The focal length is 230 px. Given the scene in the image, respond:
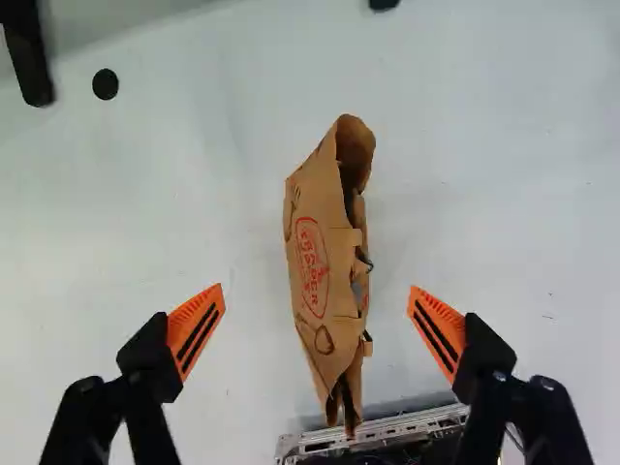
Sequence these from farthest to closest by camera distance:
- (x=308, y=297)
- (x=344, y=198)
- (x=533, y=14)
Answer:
(x=533, y=14) → (x=308, y=297) → (x=344, y=198)

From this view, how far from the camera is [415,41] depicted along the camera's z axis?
0.517 metres

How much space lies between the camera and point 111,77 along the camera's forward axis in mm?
557

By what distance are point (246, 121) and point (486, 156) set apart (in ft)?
1.894

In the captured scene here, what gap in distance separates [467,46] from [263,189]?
570mm

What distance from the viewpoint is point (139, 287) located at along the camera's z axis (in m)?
0.624

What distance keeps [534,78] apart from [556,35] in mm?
114

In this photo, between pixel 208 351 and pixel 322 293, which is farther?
pixel 208 351

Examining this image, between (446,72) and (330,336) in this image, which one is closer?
(330,336)

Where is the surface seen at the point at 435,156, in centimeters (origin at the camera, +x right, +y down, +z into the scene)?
(27.5, -20.3, 54.8)

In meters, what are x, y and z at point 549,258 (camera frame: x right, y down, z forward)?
(0.582, 0.041, 0.575)

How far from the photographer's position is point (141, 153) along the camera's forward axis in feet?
1.894

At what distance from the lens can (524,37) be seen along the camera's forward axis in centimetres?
50.4

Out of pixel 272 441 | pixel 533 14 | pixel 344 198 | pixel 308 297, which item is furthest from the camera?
pixel 272 441

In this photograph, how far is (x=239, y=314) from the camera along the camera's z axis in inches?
24.40

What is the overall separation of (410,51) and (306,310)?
61.1 centimetres

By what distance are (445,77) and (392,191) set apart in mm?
278

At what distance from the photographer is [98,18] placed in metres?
0.541

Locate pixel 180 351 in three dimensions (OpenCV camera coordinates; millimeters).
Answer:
(-73, 58, 122)

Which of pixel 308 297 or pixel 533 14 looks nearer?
pixel 308 297

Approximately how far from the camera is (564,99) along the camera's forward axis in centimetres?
51.9

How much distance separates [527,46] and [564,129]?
208 millimetres

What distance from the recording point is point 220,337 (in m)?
0.631
